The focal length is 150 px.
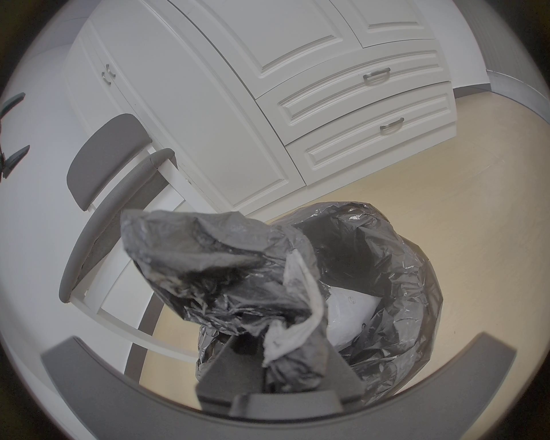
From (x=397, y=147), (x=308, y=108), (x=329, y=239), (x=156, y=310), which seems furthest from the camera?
(x=156, y=310)

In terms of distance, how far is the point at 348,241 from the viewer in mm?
143

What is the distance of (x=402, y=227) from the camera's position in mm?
324

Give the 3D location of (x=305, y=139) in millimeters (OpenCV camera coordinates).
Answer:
(105, -280, 467)

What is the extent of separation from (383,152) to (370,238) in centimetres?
58.7

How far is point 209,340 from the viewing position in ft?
0.296

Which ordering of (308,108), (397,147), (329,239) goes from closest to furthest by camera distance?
(329,239) → (308,108) → (397,147)

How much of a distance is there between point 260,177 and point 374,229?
526 mm

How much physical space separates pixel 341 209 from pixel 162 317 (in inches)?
40.64

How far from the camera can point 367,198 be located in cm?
46.6

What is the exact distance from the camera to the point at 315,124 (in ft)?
1.407

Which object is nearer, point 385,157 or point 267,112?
point 267,112

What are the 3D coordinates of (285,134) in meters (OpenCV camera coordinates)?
(0.034, -0.291, 0.460)

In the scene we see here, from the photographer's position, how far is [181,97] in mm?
369

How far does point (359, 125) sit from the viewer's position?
1.367 ft

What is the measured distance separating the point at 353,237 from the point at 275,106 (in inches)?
18.43

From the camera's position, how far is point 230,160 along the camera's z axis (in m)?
0.529

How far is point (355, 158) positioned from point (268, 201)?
1.288 ft

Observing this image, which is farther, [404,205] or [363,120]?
[363,120]

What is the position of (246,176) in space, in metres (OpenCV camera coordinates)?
(-0.113, -0.174, 0.572)

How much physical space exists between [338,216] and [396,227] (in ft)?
1.058

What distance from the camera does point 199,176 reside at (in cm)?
57.5
